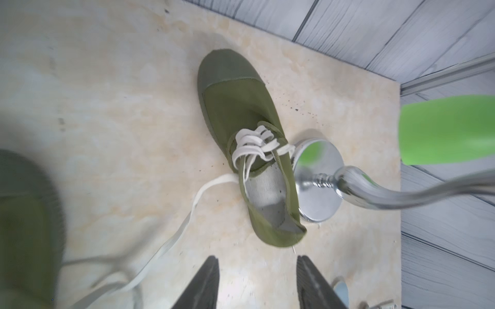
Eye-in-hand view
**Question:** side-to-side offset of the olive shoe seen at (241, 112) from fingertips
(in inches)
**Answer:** 0.5 in left

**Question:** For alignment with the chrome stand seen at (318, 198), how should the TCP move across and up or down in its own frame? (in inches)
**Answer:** 4.5 in right / 3.9 in down

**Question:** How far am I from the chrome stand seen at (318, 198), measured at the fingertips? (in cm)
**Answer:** 23.4 cm

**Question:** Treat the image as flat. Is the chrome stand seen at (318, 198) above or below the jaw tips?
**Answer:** above

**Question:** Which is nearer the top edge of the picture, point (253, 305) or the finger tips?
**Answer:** the finger tips

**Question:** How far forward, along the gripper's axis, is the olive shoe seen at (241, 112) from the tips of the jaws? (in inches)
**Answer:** 5.9 in

